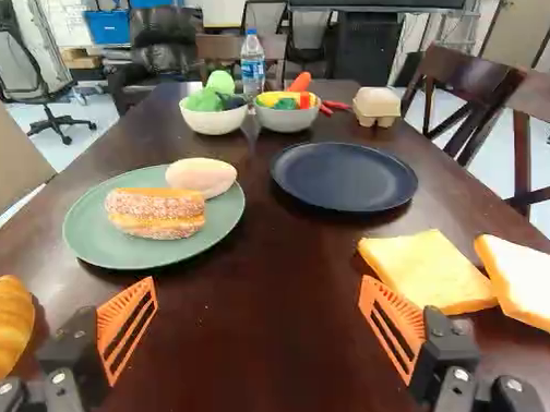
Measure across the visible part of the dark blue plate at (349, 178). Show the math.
True size ≈ 24.6 cm
Opposite edges: (273, 163), (415, 192)
Apparent size = √((415 - 273)² + (192 - 163)²) = 145 px
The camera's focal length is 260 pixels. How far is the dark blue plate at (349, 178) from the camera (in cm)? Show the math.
Distance = focal length · true size / apparent size = 260 · 24.6 / 145 = 44.1 cm
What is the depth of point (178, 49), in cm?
237.5
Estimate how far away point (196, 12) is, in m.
2.335
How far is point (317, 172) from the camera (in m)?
0.485
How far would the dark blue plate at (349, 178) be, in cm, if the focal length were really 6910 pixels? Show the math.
Distance = focal length · true size / apparent size = 6910 · 24.6 / 145 = 1172.3 cm
